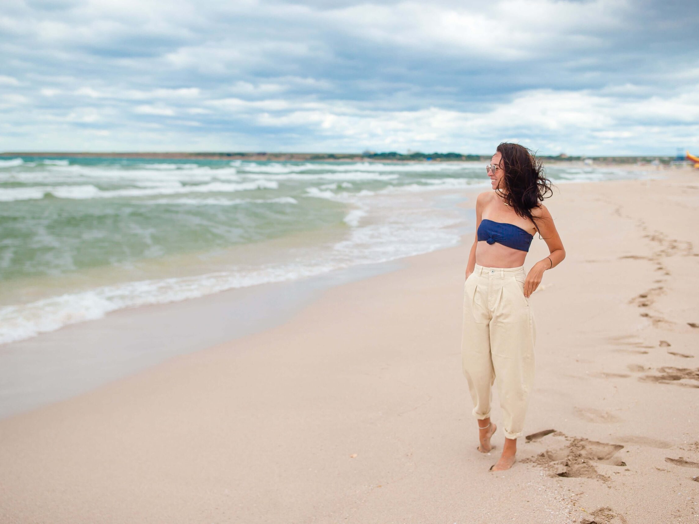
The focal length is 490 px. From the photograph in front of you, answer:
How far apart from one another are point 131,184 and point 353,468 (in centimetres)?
3188

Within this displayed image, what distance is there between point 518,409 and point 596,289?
13.6 ft

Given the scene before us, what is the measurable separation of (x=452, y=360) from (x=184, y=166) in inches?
2411

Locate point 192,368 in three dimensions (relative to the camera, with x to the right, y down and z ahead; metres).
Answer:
(-1.47, 1.00, 4.55)

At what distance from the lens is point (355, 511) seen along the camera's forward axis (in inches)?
99.7

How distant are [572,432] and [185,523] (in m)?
2.35

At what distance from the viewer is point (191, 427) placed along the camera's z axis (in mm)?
3475

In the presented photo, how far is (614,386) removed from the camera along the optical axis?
144 inches

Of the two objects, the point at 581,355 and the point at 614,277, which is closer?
the point at 581,355

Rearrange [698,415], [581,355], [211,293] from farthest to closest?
[211,293]
[581,355]
[698,415]

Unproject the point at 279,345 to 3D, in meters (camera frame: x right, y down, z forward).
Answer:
(-0.74, 0.87, 5.08)

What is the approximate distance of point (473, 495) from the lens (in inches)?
102

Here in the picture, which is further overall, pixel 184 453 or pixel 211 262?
pixel 211 262

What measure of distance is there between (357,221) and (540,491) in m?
13.9

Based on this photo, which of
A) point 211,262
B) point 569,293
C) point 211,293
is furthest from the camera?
point 211,262

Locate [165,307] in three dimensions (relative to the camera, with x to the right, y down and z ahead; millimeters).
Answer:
(-2511, 616, 6622)

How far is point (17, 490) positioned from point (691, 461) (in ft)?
12.7

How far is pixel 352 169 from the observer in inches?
2636

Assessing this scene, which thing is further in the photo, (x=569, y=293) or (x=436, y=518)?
(x=569, y=293)

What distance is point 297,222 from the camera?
620 inches

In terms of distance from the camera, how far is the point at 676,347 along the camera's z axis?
4.22 m

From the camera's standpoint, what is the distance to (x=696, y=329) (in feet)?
15.0

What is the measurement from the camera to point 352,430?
3309mm
